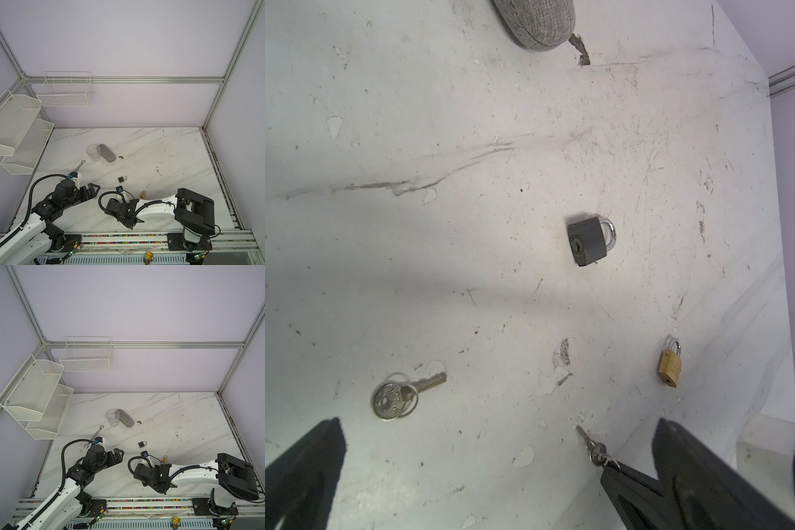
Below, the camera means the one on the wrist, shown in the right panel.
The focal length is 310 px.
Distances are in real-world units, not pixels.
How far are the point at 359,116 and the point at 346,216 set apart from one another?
5.0cm

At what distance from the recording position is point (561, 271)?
9.52 inches

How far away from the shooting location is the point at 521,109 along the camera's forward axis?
0.231 m

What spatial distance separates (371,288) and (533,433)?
0.137m

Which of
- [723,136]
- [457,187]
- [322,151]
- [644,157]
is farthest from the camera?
[723,136]

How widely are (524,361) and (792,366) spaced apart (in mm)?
623

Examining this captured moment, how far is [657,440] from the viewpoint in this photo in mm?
102

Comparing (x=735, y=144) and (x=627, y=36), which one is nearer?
(x=627, y=36)

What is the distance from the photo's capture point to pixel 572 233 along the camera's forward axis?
24.6 centimetres

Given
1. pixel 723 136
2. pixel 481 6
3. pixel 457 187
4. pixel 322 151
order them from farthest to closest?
pixel 723 136 > pixel 481 6 > pixel 457 187 > pixel 322 151

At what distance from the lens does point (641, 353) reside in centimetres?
30.1

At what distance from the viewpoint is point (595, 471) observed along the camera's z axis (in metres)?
0.246

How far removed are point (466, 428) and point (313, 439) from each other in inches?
4.41

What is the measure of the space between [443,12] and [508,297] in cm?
17.6

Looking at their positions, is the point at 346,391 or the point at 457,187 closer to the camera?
the point at 346,391

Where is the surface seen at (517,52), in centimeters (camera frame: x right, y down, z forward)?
(-1.1, -14.8, 23.4)

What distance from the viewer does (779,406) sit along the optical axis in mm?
536

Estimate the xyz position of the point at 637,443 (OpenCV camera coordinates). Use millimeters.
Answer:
(92, 144, 284)

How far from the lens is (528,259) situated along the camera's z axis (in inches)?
8.74

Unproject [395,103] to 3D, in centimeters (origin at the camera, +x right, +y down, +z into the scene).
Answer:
(-7.5, -8.4, 16.9)

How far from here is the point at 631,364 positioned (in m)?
0.290

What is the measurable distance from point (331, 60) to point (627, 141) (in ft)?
0.858

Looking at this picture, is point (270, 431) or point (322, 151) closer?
point (270, 431)
